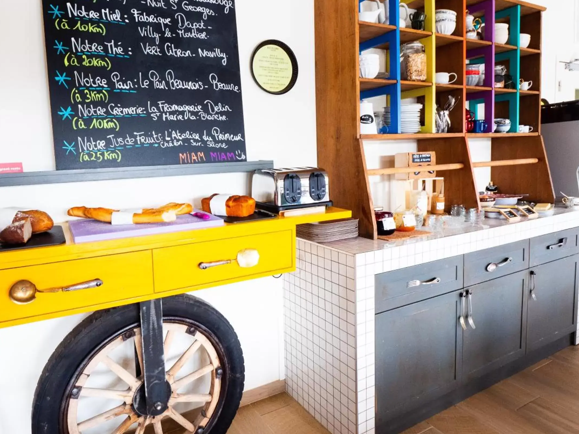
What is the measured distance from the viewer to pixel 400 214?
7.03 feet

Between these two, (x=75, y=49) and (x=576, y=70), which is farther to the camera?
(x=576, y=70)

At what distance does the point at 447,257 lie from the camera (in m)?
2.01

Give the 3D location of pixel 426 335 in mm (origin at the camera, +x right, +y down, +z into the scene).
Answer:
(621, 543, 1997)

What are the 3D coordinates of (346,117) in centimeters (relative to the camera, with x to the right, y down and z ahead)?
(27, -49, 201)

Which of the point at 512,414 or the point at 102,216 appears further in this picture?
the point at 512,414

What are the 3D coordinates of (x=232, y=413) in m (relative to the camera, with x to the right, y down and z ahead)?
(-0.26, 0.86, 1.82)

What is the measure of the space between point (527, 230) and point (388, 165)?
0.80 metres

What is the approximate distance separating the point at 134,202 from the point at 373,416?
140 centimetres

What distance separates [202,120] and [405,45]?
1.17m

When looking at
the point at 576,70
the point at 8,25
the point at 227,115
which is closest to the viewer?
the point at 8,25

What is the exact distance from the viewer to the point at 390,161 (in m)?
2.52

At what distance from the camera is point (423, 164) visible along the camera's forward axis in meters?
2.37

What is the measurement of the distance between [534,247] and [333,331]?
4.38ft

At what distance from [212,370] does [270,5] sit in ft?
5.79

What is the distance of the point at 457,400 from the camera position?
2.25 meters

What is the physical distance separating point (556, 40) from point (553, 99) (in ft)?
1.54

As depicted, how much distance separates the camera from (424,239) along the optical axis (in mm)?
1961

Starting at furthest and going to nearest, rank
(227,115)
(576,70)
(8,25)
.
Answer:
(576,70), (227,115), (8,25)

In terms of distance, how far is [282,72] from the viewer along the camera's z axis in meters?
2.06

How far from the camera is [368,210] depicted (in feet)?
6.55

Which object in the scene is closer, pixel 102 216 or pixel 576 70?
pixel 102 216

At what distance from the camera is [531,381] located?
2478 mm
